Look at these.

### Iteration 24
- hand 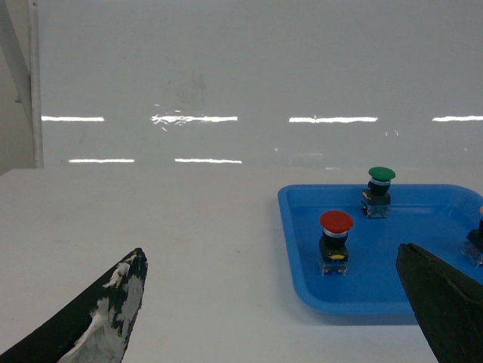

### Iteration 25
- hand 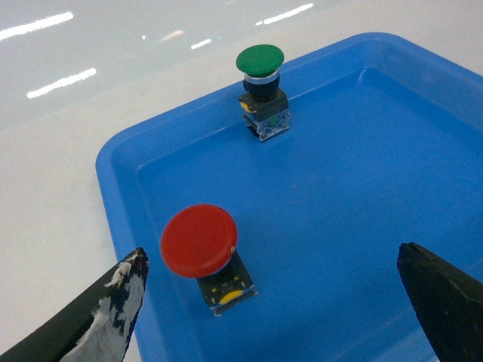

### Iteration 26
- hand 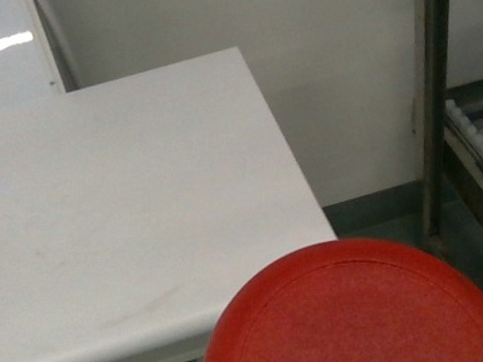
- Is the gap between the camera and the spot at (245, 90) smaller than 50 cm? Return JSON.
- {"estimate": false}
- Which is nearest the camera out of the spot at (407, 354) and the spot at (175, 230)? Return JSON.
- {"estimate": "spot at (407, 354)"}
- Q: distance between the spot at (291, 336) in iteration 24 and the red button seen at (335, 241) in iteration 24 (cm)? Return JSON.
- {"estimate_cm": 11.3}
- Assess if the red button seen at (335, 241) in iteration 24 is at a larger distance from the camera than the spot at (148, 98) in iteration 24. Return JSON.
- {"estimate": false}
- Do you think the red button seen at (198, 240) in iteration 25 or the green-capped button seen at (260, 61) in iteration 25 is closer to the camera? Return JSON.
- {"estimate": "red button"}
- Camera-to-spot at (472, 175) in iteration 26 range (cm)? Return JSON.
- {"estimate_cm": 107.8}
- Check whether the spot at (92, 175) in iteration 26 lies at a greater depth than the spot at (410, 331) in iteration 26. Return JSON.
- {"estimate": true}
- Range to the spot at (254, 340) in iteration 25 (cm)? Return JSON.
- {"estimate_cm": 18.3}
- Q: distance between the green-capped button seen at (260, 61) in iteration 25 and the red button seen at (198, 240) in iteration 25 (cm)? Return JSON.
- {"estimate_cm": 15.5}
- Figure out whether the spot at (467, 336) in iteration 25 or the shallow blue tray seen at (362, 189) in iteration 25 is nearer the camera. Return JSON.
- {"estimate": "spot at (467, 336) in iteration 25"}
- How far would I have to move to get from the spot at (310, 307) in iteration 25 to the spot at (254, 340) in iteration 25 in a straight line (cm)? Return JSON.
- {"estimate_cm": 4.0}
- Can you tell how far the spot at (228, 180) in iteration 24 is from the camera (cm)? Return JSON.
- {"estimate_cm": 60.9}
